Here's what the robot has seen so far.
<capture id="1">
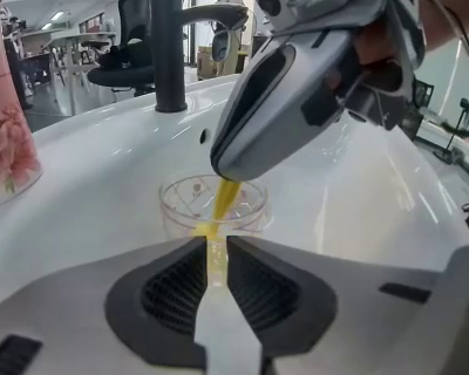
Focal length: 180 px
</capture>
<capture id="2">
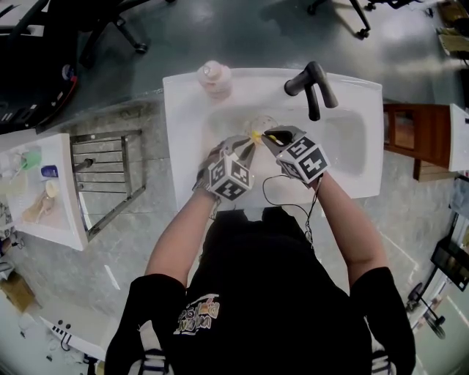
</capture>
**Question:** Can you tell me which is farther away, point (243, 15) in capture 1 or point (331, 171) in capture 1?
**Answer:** point (331, 171) in capture 1

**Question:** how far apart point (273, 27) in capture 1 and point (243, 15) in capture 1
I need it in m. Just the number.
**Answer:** 0.044

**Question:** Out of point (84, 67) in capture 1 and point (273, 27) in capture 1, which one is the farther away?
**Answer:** point (84, 67) in capture 1

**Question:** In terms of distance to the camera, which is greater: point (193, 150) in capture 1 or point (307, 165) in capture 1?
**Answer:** point (307, 165) in capture 1

